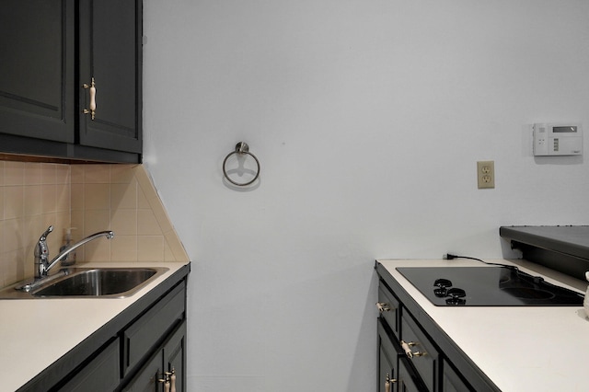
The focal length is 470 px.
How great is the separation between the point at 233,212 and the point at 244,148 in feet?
0.95

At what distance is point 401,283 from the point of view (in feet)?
5.40

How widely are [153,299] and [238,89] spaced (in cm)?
100

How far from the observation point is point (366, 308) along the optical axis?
6.95 ft

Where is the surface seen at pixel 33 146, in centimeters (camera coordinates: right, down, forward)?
(-67, -13, 121)

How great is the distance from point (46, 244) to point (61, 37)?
82 cm

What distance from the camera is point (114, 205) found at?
2.09 metres

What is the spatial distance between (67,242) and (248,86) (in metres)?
1.03

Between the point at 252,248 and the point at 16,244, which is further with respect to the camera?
the point at 252,248

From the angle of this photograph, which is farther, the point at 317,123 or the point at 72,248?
the point at 317,123

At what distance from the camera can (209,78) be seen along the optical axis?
6.88ft

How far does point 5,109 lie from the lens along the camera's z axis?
1.07m

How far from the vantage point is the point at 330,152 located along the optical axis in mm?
2105

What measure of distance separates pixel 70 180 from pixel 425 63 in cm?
167

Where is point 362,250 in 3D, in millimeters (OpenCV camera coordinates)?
(305, 247, 2109)

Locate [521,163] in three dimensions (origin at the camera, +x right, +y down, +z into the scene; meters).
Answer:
(1.01, -0.15, 2.08)

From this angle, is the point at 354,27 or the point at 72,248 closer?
the point at 72,248

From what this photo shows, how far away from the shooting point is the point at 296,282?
2119mm

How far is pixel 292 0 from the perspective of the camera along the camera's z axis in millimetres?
2092

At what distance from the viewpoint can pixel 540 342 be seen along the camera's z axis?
1.05 meters

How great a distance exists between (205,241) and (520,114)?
4.97 ft
